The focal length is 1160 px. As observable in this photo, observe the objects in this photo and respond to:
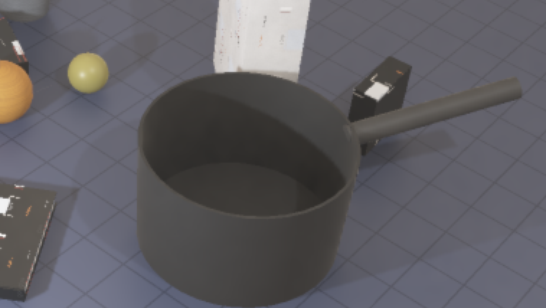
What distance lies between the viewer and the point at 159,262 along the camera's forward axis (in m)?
1.044

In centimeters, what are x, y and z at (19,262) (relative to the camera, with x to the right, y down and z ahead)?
(-22.5, 9.7, 102.7)

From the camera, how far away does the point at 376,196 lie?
3.839 feet

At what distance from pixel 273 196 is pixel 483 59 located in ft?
1.201

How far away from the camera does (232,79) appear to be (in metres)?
1.110

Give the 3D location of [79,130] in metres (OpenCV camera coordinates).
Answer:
(-0.199, -0.025, 1.195)

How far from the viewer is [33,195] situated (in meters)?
1.094

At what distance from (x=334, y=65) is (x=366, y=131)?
0.275m

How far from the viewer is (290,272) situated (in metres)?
1.022

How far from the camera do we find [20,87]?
1.159 metres

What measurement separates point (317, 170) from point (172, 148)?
14.4 cm

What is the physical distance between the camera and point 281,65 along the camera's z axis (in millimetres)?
1119

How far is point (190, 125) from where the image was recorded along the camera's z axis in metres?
1.127
